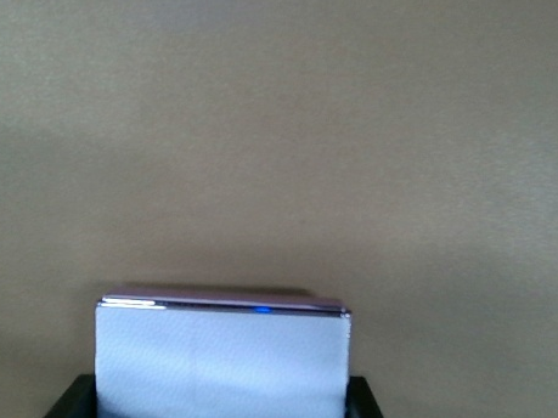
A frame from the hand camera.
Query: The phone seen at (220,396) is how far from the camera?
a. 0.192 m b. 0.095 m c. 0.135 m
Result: c
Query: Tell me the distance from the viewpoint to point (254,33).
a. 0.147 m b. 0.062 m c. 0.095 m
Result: a
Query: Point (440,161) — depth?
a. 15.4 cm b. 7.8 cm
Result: a
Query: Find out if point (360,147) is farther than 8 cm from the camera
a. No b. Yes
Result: b
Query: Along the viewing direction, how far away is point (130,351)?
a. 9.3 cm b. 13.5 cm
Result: b
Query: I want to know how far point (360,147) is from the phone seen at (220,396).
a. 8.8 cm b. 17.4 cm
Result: a
